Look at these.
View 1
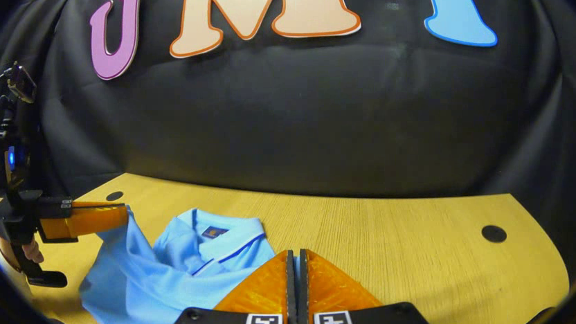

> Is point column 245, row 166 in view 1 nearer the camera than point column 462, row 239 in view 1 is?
No.
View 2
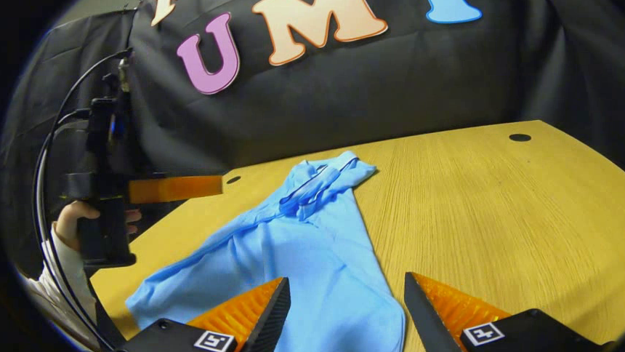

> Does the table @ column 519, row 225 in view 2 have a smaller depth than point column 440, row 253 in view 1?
Yes.
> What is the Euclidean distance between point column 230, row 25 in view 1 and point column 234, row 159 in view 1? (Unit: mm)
Roughly 292mm.
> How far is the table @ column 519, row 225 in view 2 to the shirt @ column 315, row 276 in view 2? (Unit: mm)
Roughly 236mm.
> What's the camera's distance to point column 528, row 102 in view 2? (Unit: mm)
Roughly 417mm.
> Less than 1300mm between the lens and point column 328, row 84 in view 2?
Yes.
